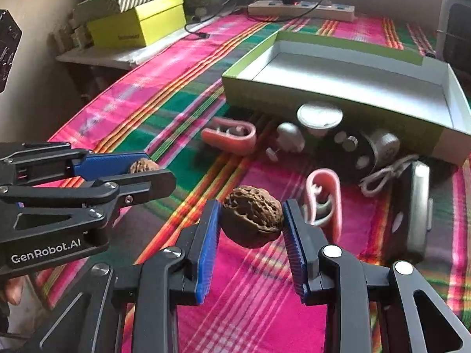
**Sorting the image centre and the box located at x=144, y=24 by x ascending, which comes first, the object or the centre?
(A) the centre (B) the object**
(B) the object

**Starting from the middle of the photo, should the arm slide left or right to avoid the round white lid?
(A) right (B) left**
(B) left

**If one were laid flat on top of the other, which could completely hide the other from above, the box located at x=144, y=24 or the round white lid?
(A) the box (B) the round white lid**
(A) the box

**Which word should not go in the gap of 'in real life, the round white lid is ___ than the box located at x=144, y=24', smaller or bigger?
(A) smaller (B) bigger**
(B) bigger

